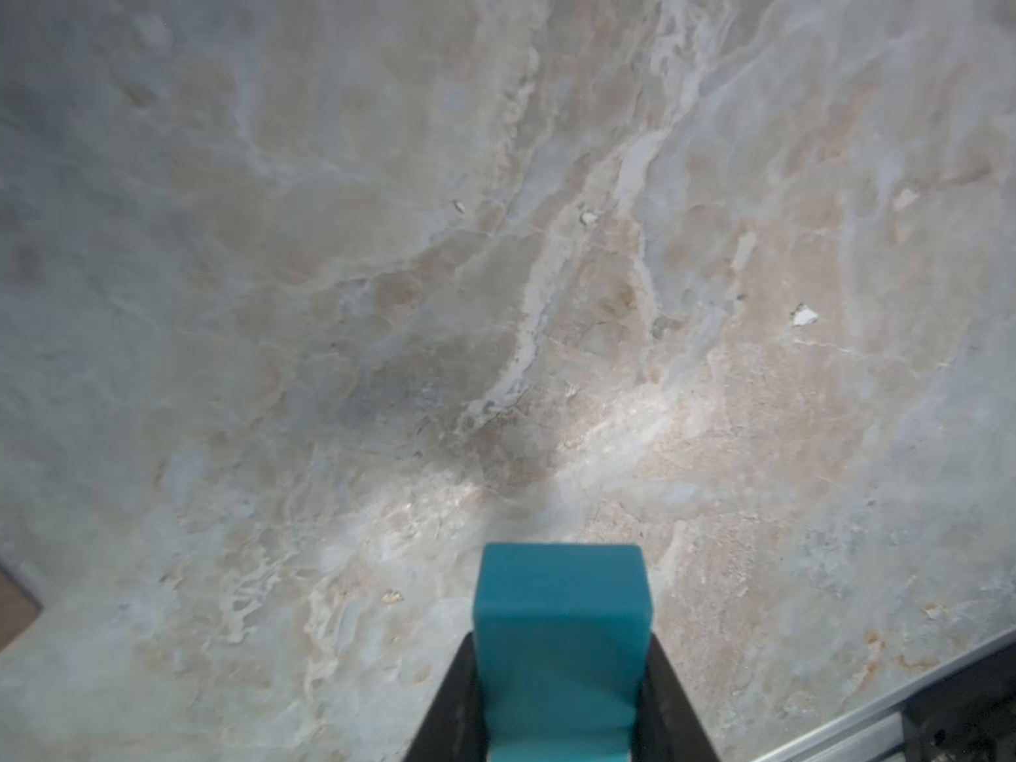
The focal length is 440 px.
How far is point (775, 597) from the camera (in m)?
0.173
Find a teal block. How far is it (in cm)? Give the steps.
Position in the image: (563, 601)
Opposite edges: (478, 664), (644, 664)
Span in pixels = 644 - 478 = 166 px
Physical span ≈ 2.8 cm
Distance = focal length · physical span / span in pixels = 440 · 2.8 / 166 = 7.4 cm
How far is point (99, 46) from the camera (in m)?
0.088
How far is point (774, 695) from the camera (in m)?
0.190
